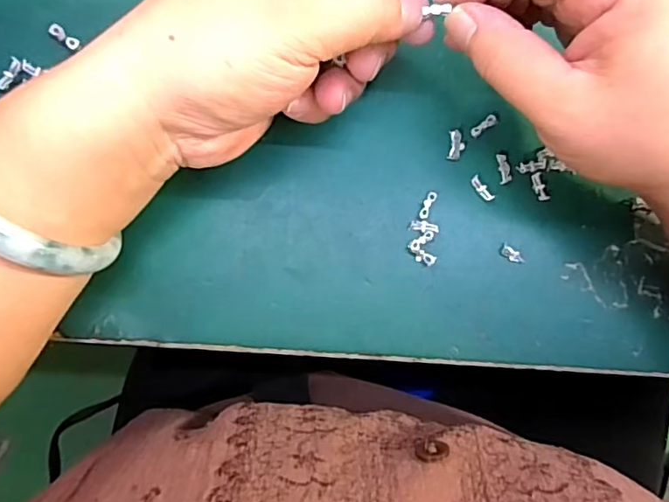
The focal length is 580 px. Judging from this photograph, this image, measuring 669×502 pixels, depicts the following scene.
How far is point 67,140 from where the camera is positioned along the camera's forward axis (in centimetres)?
17.5

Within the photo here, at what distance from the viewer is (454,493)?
201 millimetres

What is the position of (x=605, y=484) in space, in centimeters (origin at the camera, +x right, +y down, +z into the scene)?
(9.8, 8.4, 20.7)

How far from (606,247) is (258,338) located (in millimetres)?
159

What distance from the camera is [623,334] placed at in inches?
9.87

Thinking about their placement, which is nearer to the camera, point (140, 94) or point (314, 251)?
point (140, 94)

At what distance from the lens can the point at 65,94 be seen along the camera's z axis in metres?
0.174

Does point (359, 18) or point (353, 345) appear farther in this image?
point (353, 345)

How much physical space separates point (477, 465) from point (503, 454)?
1.3 cm

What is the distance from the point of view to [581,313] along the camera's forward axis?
25.1 centimetres

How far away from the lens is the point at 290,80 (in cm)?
17.8

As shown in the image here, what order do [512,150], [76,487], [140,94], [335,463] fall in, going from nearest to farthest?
[140,94] < [335,463] < [76,487] < [512,150]

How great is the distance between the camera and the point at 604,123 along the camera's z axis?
175 mm

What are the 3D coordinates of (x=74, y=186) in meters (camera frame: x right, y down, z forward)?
(-0.080, -0.020, 0.184)

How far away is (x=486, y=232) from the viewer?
251 millimetres

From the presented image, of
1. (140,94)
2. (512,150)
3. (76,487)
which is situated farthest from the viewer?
(512,150)

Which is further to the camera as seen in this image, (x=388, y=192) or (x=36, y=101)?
(x=388, y=192)

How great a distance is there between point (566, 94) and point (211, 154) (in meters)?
0.120

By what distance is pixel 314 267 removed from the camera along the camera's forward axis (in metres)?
0.249

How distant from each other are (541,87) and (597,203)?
0.312ft

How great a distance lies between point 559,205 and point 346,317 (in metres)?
0.108

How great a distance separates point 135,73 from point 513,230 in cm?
16.5

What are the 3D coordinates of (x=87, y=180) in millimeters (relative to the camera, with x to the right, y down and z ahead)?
(-76, -22, 184)
